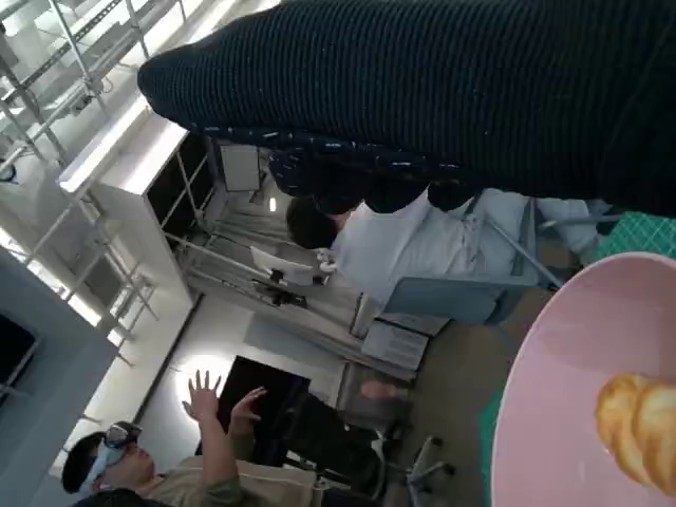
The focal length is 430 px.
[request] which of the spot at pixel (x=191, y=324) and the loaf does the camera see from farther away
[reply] the spot at pixel (x=191, y=324)
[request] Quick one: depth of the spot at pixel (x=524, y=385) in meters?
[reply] 0.31 m
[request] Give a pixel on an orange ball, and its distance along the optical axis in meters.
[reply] not in the image
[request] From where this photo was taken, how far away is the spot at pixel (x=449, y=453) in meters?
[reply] 2.72 m
